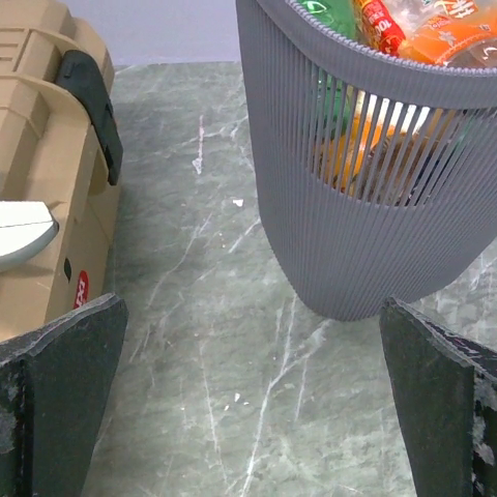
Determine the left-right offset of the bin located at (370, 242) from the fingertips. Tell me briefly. Maybe 75 millimeters right.
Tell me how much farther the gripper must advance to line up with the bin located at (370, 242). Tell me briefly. 122 millimeters more.
